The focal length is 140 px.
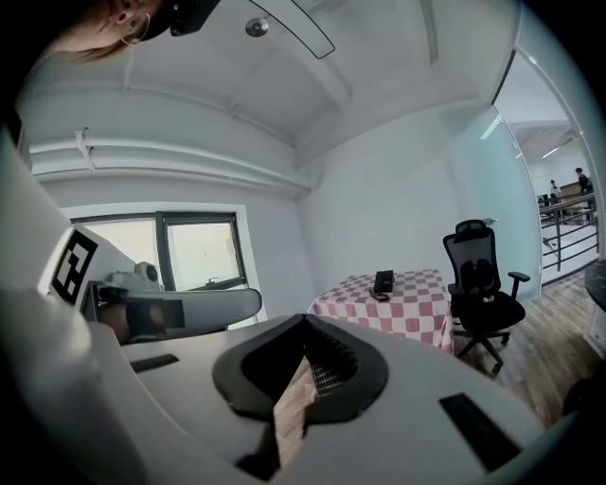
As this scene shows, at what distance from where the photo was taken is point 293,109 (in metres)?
1.88

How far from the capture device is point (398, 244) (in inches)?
61.17

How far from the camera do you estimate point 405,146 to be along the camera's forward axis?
1.35 metres

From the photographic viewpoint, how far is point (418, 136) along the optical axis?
1219 millimetres

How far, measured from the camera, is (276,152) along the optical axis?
2150 millimetres

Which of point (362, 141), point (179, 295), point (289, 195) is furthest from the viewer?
point (289, 195)

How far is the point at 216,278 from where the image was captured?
1.52 m

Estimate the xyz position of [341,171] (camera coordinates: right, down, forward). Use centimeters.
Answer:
(52.0, -102.4, 191.2)

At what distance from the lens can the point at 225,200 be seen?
146.5 centimetres

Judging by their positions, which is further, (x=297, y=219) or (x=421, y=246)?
(x=297, y=219)

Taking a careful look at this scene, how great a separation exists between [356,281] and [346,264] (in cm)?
83.7

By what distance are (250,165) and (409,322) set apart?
1.73m

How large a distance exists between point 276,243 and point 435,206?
200.9 cm

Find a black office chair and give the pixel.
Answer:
[483,284]

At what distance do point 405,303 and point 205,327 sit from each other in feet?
2.68

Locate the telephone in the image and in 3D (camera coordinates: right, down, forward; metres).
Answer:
(383, 281), at (0.512, 0.253, 0.849)

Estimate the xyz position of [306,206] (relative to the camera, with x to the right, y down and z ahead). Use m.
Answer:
(0.017, -0.616, 2.346)

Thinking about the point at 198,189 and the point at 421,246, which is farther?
the point at 421,246

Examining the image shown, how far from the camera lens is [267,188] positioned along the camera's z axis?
183.4 centimetres

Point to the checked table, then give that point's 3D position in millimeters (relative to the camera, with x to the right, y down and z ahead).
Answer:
[421, 313], at (566, 341, 542)
